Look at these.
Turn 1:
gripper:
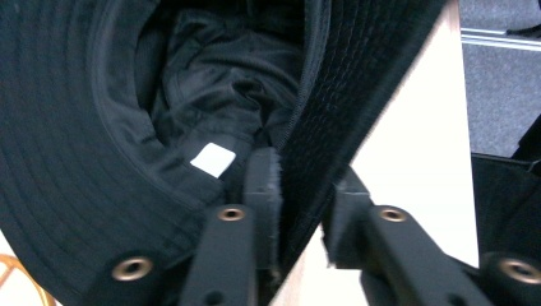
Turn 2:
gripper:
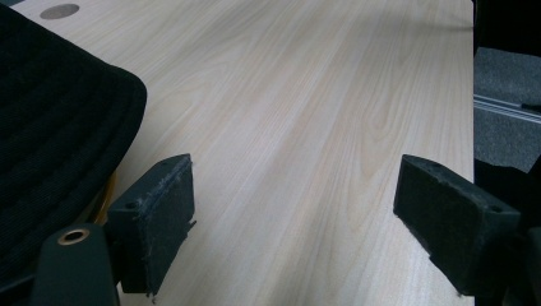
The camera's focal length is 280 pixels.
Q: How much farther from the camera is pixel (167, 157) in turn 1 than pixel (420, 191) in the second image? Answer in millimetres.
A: 125 millimetres
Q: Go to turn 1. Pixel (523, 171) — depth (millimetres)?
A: around 278 millimetres
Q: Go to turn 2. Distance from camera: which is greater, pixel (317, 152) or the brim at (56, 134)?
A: pixel (317, 152)
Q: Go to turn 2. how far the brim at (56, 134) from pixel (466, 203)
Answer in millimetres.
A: around 131 millimetres
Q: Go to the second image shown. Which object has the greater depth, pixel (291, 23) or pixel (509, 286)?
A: pixel (291, 23)
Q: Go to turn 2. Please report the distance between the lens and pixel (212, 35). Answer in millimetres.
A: around 331 millimetres
